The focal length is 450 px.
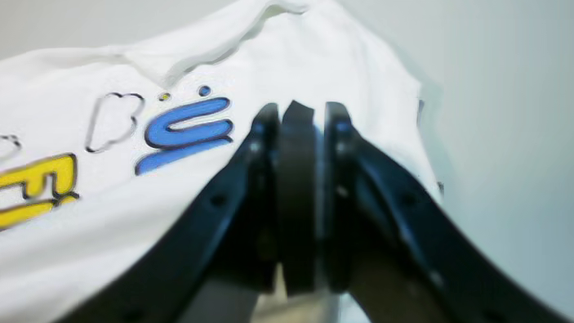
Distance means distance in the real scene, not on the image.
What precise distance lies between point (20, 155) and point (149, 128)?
4.08 inches

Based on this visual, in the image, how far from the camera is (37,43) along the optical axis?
1.574 ft

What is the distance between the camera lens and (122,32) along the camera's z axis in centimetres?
46.4

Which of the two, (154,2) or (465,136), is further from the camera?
(154,2)

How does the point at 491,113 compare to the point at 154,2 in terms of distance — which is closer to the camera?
the point at 491,113

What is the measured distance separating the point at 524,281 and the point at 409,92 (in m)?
0.155

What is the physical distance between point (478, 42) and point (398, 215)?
331 mm

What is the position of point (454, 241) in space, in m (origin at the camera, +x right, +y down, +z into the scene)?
(0.027, 0.013, 0.070)

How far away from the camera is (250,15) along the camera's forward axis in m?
0.420

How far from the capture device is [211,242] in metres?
0.076

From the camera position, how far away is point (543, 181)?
26.4cm

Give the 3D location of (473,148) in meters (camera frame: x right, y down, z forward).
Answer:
(0.126, -0.009, 0.290)

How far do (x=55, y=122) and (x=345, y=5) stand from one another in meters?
0.273

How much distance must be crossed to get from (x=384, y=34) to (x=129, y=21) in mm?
262

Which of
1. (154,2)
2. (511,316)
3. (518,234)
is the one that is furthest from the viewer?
(154,2)

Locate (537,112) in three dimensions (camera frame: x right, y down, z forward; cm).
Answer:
(17.8, -3.5, 29.8)

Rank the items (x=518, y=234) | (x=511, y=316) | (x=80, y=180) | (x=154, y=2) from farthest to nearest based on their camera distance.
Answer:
(x=154, y=2)
(x=80, y=180)
(x=518, y=234)
(x=511, y=316)

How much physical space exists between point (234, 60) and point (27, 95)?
188 mm

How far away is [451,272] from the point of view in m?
0.063

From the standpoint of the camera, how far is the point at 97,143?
1.199ft

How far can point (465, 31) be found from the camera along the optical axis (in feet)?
1.208

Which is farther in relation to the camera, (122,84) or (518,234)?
(122,84)

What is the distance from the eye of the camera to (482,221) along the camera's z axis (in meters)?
0.256
